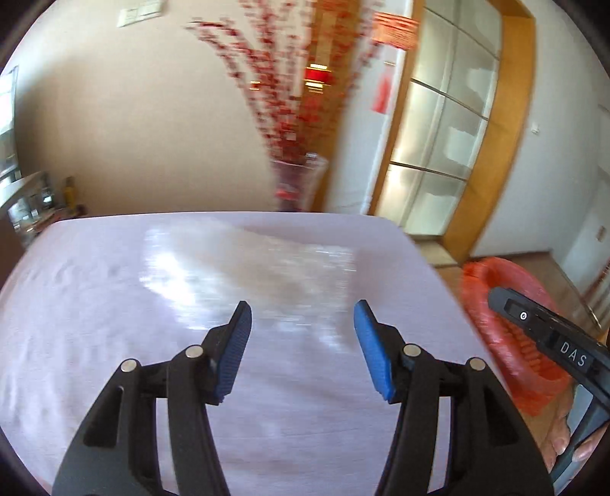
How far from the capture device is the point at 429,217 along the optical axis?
5.028ft

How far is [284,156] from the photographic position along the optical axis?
0.465 metres

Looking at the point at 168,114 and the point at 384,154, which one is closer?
the point at 168,114

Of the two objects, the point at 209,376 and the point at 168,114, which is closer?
the point at 209,376

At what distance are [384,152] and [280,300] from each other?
82.1 centimetres

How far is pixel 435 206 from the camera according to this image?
1475 mm

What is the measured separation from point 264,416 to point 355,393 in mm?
74

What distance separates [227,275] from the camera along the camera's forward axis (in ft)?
0.800

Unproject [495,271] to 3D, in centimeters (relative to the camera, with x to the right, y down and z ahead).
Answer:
(36.2, 4.2, 33.0)

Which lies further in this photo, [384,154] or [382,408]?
[384,154]

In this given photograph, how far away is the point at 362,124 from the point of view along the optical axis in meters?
0.772

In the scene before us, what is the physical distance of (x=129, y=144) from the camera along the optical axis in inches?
24.86

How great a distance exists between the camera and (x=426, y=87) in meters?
0.922

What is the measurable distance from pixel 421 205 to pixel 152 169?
156.9 cm

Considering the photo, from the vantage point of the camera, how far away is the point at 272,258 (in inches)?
10.83

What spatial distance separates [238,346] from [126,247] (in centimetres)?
26.5

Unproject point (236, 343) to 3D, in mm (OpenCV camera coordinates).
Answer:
(-28, 39, 89)
